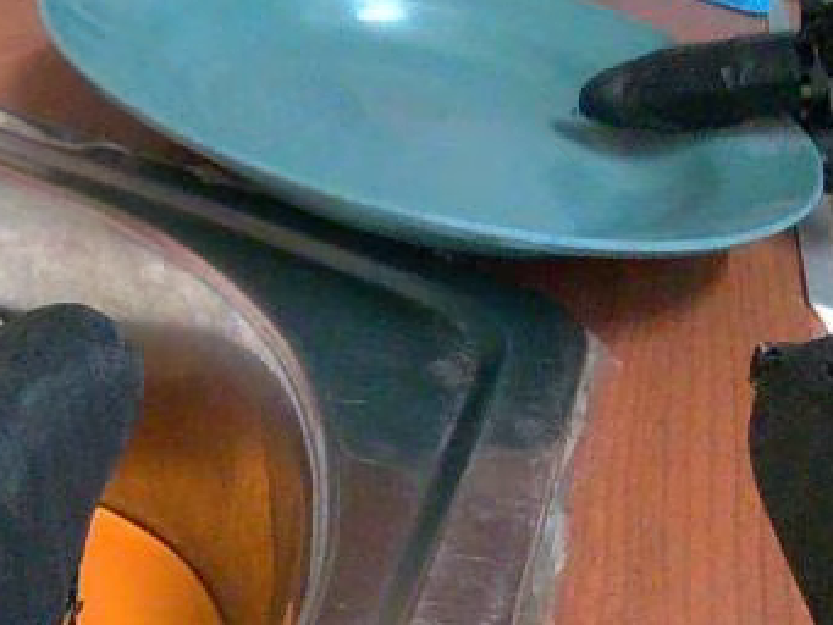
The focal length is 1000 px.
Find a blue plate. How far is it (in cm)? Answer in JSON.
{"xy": [392, 86], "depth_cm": 36.1}
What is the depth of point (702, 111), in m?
0.326
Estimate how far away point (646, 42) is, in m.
0.380
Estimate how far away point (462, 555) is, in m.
0.178
